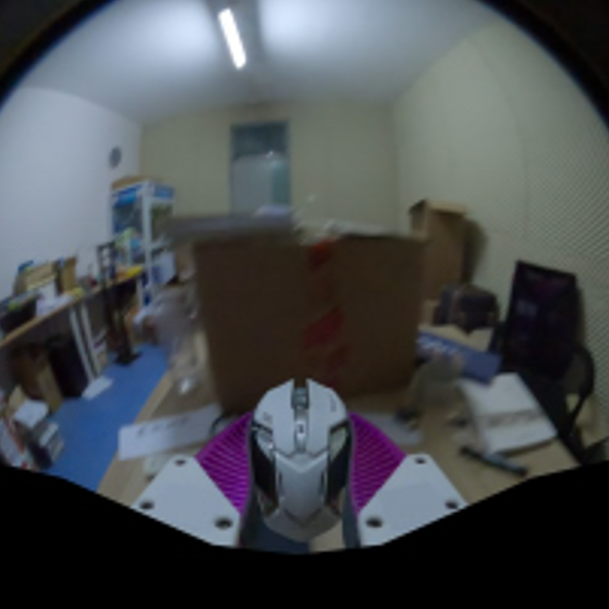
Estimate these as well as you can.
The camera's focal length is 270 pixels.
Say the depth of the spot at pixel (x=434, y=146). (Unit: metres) 2.25 m
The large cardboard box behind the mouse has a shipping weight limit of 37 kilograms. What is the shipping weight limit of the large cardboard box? 37 kilograms
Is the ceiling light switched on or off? The ceiling light is switched on.
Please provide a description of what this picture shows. A gripper with purple ribbed fingers is positioned around a white and black computer mouse, with a large cardboard box behind it in a cluttered room.
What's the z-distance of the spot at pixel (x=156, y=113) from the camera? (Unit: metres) 2.80 m
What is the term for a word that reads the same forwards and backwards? Such a word is called a palindrome.
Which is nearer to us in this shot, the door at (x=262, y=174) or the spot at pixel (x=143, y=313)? the spot at pixel (x=143, y=313)
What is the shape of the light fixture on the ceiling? The light fixture is long and narrow, like a straight tube.
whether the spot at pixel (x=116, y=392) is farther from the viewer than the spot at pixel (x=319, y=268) yep
